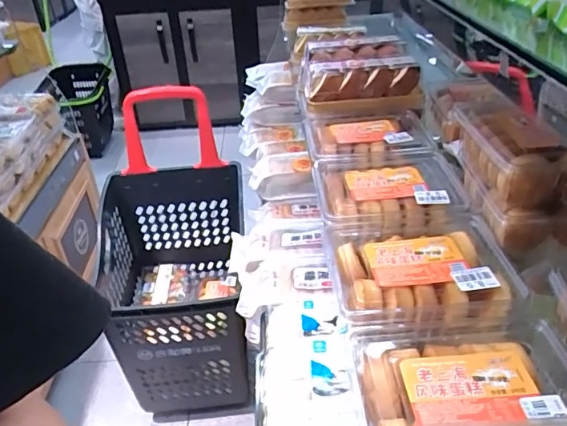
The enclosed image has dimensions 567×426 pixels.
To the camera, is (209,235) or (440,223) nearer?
(440,223)

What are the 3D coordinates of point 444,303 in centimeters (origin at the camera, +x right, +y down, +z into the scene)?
(15.0, 8.4, 45.2)

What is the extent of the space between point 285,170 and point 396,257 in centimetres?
69.3

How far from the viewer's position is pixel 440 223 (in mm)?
558

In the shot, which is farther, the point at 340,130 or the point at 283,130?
the point at 283,130

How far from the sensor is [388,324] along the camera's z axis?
448mm

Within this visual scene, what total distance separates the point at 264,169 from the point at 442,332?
2.774 feet

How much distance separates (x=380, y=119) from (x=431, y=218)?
0.264 meters

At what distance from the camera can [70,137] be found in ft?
5.692

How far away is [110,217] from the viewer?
1.383 metres

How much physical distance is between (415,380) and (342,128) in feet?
1.578

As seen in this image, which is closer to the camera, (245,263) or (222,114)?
(245,263)

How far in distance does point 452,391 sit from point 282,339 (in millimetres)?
405

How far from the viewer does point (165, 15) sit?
8.200 ft

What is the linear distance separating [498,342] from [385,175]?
0.285 meters

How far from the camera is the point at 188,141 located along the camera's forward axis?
2711 millimetres

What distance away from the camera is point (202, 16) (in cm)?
240.1

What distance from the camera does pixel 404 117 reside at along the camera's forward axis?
31.13 inches

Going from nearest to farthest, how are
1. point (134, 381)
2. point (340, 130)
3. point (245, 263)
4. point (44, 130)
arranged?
point (340, 130), point (245, 263), point (134, 381), point (44, 130)

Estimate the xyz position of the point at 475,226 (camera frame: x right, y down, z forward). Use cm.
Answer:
(22.0, 1.5, 55.3)

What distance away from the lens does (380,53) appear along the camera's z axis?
0.883 meters

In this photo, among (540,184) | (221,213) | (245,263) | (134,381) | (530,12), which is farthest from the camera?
(221,213)

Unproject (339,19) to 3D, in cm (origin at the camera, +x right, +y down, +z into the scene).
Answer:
(18.2, -62.3, 155.2)
